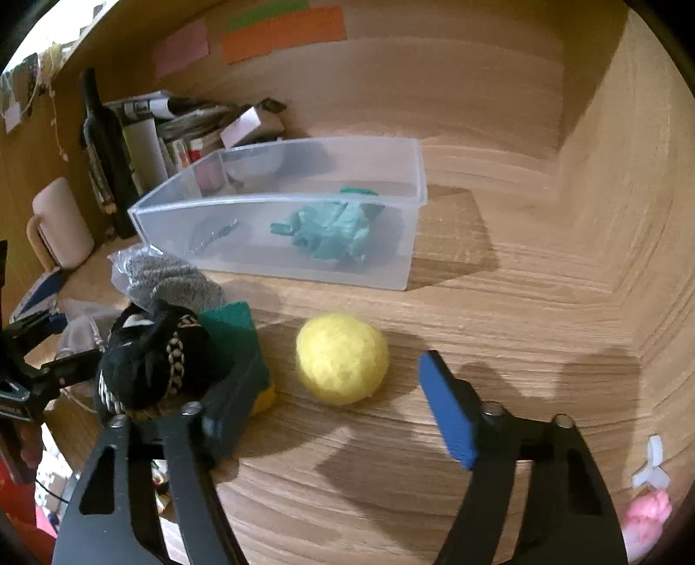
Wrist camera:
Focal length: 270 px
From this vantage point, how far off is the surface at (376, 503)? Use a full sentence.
The estimated depth of the surface at (376, 503) from the camera is 9.5 cm.
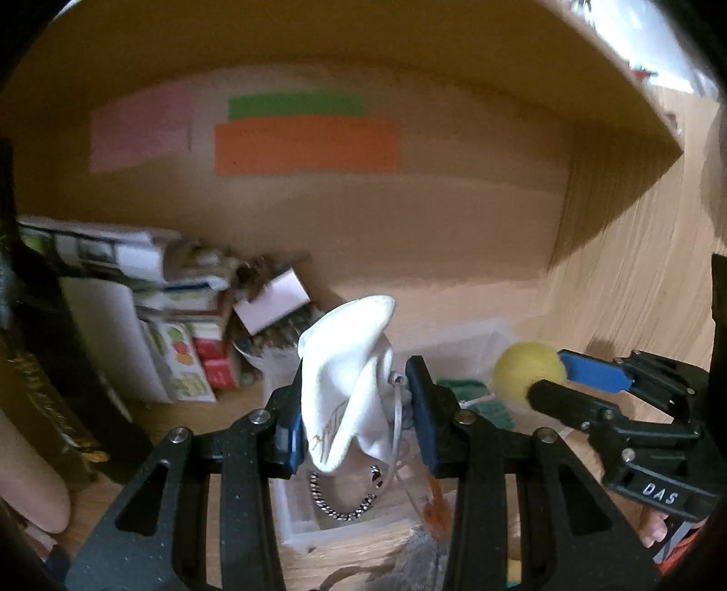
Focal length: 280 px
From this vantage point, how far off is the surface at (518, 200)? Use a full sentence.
The estimated depth of the surface at (518, 200) from the camera is 36.0 cm.
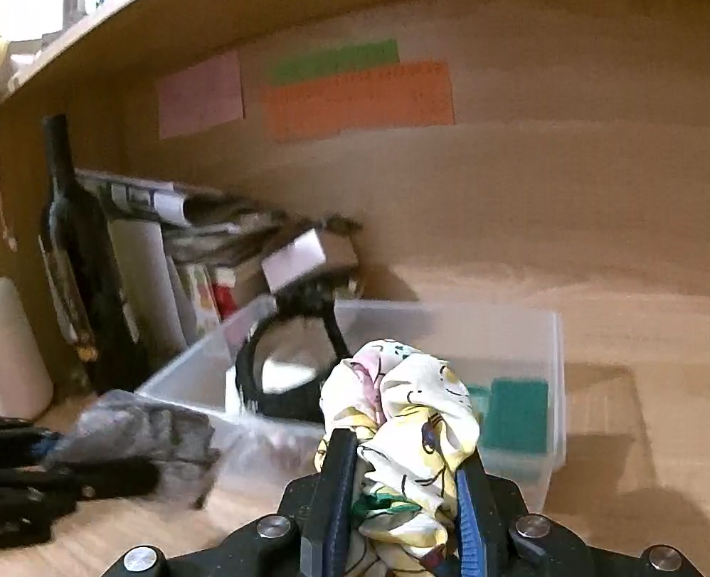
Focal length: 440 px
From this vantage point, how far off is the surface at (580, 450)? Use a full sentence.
The estimated depth of the surface at (580, 450) from the camera is 25.8 cm.
